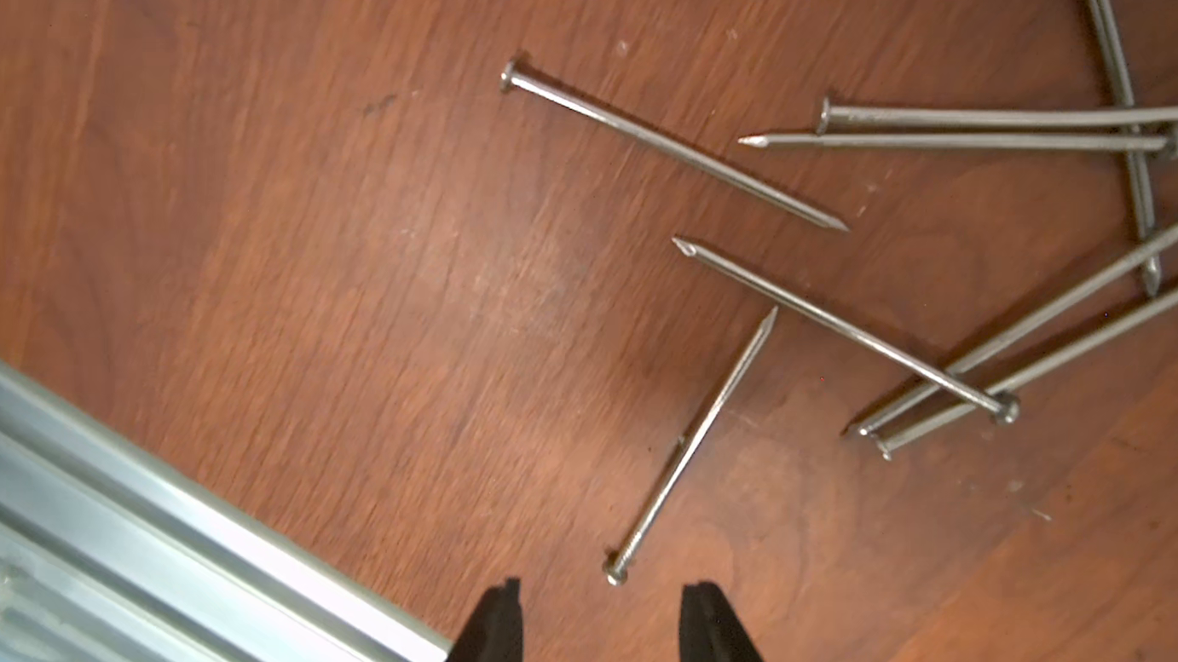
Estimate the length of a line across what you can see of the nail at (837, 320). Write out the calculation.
Physical size ≈ 7.6 cm
Endpoints: (686, 239), (1017, 416)
Size in pixels = √((1017 - 686)² + (416 - 239)²) = 375 px
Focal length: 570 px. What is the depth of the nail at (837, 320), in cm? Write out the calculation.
Distance = focal length · physical size / size in pixels = 570 · 7.6 / 375 = 11.6 cm
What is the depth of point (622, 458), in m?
0.136
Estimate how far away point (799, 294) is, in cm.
12.1
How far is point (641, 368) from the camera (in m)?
0.130
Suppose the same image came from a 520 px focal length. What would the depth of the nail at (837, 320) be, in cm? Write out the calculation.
Distance = focal length · physical size / size in pixels = 520 · 7.6 / 375 = 10.5 cm
